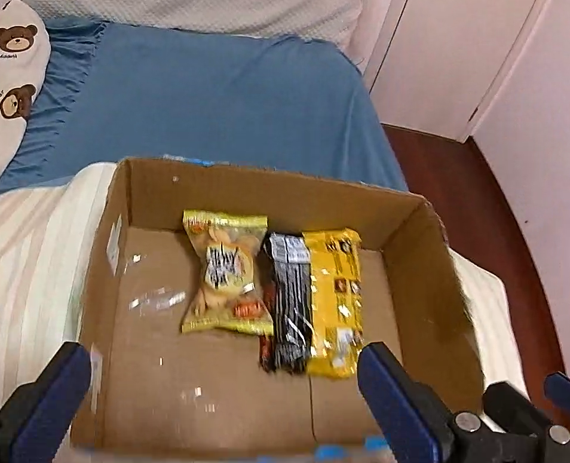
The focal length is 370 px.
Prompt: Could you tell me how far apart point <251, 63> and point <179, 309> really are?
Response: Approx. 1.12 m

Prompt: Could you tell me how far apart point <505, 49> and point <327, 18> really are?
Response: Approx. 1.06 m

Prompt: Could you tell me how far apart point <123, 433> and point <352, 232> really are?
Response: Approx. 0.31 m

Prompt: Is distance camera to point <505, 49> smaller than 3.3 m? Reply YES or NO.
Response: YES

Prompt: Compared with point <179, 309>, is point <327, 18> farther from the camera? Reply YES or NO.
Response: YES

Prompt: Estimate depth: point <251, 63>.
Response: Approx. 1.23 m

